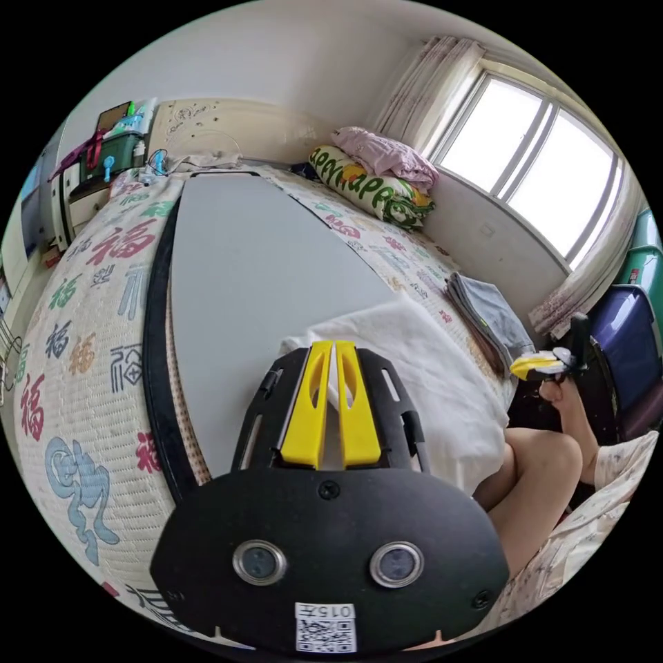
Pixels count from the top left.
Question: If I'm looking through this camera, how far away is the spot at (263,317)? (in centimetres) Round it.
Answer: 35 centimetres

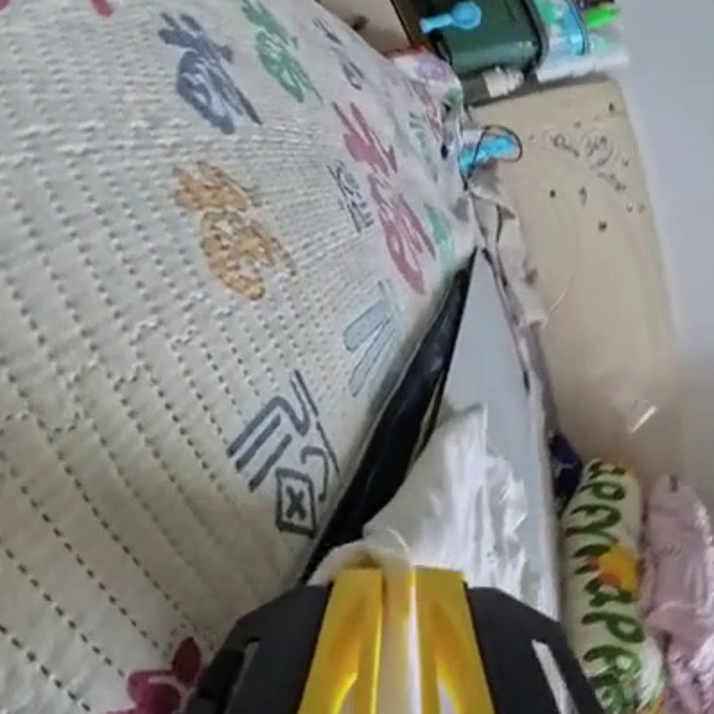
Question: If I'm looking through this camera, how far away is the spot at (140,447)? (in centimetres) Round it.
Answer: 18 centimetres

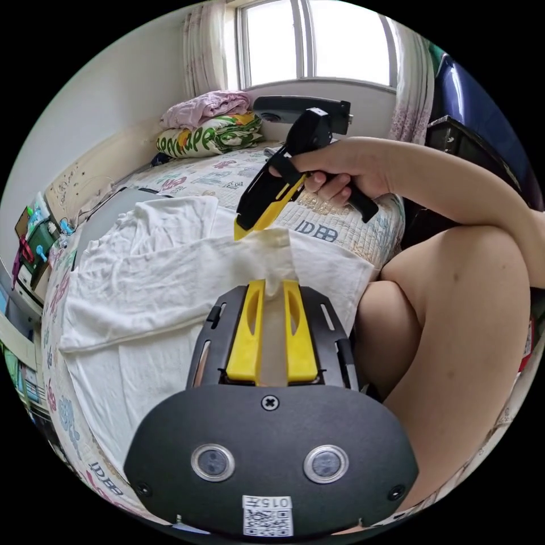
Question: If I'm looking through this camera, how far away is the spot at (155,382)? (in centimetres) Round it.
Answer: 16 centimetres

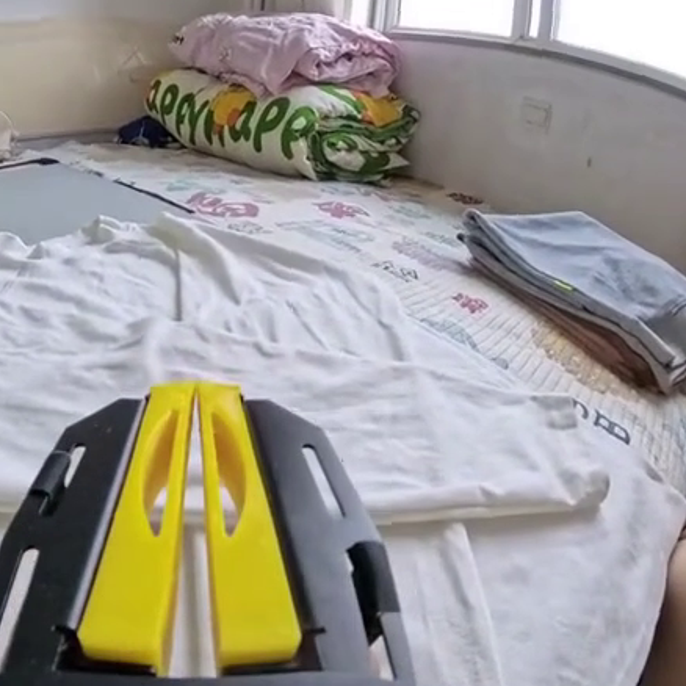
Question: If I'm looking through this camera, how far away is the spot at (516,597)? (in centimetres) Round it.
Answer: 26 centimetres

